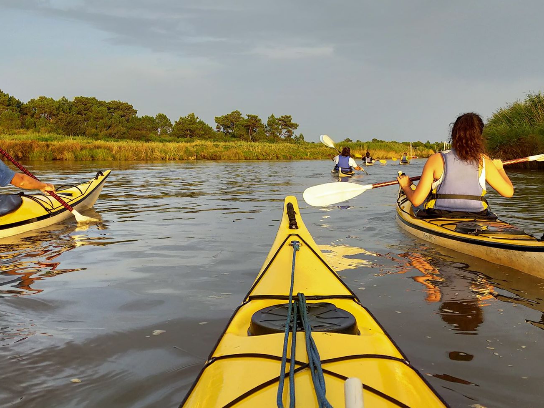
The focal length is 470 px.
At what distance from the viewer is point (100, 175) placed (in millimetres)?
8647

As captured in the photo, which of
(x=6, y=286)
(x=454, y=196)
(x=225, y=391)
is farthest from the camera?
(x=454, y=196)

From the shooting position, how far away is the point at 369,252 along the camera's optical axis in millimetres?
5572

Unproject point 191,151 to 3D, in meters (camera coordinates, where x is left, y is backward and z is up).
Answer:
(5.09, -29.30, 3.30)

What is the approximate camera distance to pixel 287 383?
1577 millimetres

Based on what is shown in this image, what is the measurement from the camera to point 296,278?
9.35ft

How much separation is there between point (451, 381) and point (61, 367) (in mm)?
2065

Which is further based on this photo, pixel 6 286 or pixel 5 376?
pixel 6 286

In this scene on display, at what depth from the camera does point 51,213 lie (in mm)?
6919

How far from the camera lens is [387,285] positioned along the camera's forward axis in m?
4.20

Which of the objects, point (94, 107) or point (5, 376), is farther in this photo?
point (94, 107)

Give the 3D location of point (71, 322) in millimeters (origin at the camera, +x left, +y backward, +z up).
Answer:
(1384, -3184, -819)

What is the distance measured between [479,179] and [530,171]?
51.3 ft

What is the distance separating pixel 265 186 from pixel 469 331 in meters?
10.9

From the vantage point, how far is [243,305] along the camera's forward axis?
2517mm

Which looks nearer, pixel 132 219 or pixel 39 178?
pixel 132 219

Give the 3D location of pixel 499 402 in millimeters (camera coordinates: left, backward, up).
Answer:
(-1054, -2314, -927)

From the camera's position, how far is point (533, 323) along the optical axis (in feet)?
11.0

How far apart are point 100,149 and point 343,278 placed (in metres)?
24.3

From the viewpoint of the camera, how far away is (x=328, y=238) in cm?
638

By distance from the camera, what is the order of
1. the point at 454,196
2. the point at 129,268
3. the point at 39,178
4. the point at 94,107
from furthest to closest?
the point at 94,107
the point at 39,178
the point at 454,196
the point at 129,268

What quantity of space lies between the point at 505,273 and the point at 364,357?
10.9ft

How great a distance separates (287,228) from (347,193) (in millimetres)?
2630
